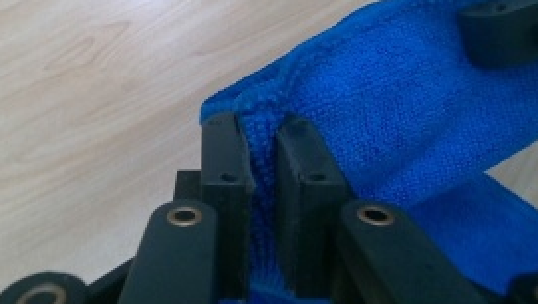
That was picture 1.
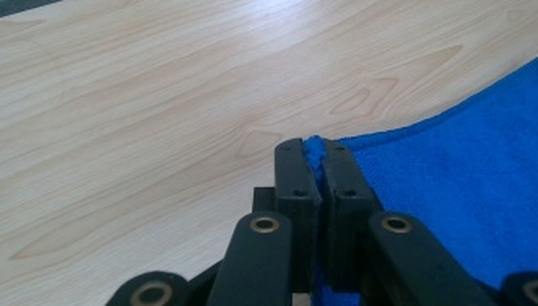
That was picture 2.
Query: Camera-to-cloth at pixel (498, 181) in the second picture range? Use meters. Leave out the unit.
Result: 0.211
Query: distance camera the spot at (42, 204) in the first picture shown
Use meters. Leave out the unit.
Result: 0.197
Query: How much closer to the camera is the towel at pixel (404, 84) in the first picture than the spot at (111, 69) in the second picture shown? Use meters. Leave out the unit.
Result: 0.116
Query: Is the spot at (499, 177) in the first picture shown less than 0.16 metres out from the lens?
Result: No.
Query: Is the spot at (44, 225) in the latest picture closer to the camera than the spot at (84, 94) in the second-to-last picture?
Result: Yes.
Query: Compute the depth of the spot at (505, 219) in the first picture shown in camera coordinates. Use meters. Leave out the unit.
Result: 0.207
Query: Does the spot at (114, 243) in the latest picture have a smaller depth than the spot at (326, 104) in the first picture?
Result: No.
